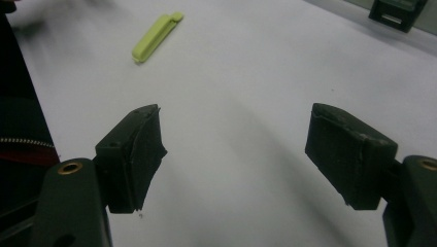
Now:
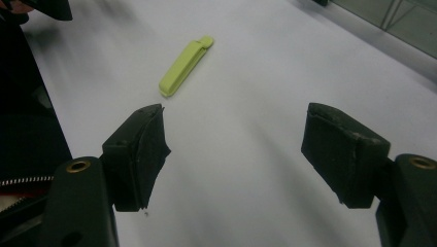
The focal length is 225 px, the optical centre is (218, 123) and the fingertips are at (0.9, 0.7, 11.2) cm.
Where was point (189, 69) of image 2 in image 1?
[160, 38]
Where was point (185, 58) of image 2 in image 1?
[156, 28]
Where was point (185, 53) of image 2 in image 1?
[156, 24]
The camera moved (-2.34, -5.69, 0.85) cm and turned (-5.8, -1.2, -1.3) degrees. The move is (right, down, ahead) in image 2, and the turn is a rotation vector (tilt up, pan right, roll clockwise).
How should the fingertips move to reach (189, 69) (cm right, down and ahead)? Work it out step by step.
Match in image 1: (160, 38)
Lens distortion: small
Without the rotation = (160, 38) rotated by (5.8, 1.2, 1.3) degrees = (165, 10)
Disparity in y = 10 - 69 = -59 px
Pixels from centre = 10 - 123 = -113 px
Depth = (focal length × move down - pixels from centre × move ahead) / disparity = (225 × (-5.69) - (-113) × 0.85) / (-59) = (-1280.25 - (-96.05)) / (-59) = -1184.2 / (-59) = 20.1 cm
Right of the camera = (x - centre x) × depth / focal length = (189 - 218) × 20.1 / 225 = -2.6 cm
Down from the camera = (y - centre y) × depth / focal length = (69 - 123) × 20.1 / 225 = -4.8 cm
From the fingertips = (right, down, depth) - fingertips = (-2.6, -4.8, 20.1) - (0.9, 0.7, 11.2) = (-3.5, -5.5, 8.9) cm
Would the fingertips close on that exact spot? no
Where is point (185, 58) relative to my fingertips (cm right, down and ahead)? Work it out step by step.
Match in image 1: (156, 28)
Lens distortion: small
Without the rotation = (156, 28) rotated by (5.8, 1.2, 1.3) degrees = (161, -1)
Disparity in y = -1 - 58 = -59 px
Pixels from centre = -1 - 123 = -124 px
Depth = (focal length × move down - pixels from centre × move ahead) / disparity = (225 × (-5.69) - (-124) × 0.85) / (-59) = (-1280.25 - (-105.4)) / (-59) = -1174.85 / (-59) = 19.9 cm
Right of the camera = (x - centre x) × depth / focal length = (185 - 218) × 19.9 / 225 = -2.9 cm
Down from the camera = (y - centre y) × depth / focal length = (58 - 123) × 19.9 / 225 = -5.7 cm
From the fingertips = (right, down, depth) - fingertips = (-2.9, -5.7, 19.9) - (0.9, 0.7, 11.2) = (-3.8, -6.4, 8.7) cm
Would the fingertips close on that exact spot? no
